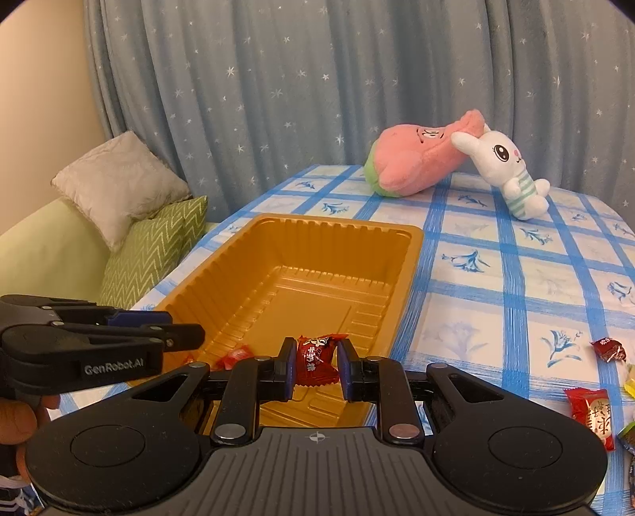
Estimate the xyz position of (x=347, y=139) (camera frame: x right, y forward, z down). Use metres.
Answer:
(0.084, 0.743, -0.364)

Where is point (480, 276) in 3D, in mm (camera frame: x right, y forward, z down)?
(196, 320, 2)

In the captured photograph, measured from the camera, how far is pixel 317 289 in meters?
0.349

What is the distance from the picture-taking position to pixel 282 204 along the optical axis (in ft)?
1.863

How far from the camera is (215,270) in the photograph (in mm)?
312

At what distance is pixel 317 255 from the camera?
0.367 meters

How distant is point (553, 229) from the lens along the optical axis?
0.378 metres

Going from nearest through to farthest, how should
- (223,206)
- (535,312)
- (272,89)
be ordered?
1. (535,312)
2. (272,89)
3. (223,206)

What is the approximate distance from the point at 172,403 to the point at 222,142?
3.585 ft

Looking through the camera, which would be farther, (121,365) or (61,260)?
(61,260)

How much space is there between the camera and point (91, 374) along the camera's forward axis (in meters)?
0.093

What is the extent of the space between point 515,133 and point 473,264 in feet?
1.549

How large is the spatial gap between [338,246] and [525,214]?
32.0 cm

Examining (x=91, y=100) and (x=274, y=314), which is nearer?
(x=274, y=314)

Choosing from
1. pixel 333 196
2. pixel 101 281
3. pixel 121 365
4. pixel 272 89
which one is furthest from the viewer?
pixel 101 281

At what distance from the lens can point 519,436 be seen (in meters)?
0.047

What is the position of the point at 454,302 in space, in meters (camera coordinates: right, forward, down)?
(0.148, 0.297, 0.030)

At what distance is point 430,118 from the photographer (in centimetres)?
67.6

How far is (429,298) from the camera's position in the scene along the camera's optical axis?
309mm

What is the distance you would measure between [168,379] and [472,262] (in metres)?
0.362

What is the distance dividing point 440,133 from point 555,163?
13.58 inches

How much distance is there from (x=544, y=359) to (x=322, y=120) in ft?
2.469
